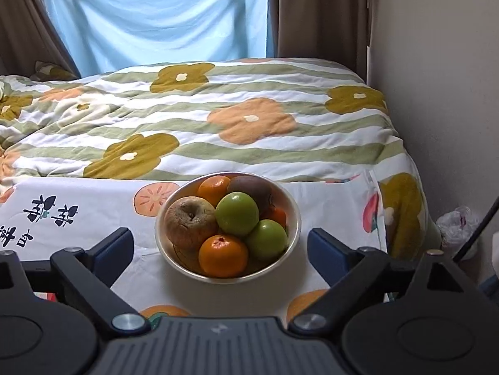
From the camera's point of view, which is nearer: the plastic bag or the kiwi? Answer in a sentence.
That would be the kiwi.
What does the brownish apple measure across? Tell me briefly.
Maybe 7.2 centimetres.
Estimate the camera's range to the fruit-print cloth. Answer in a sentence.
Its depth is about 51.2 centimetres.
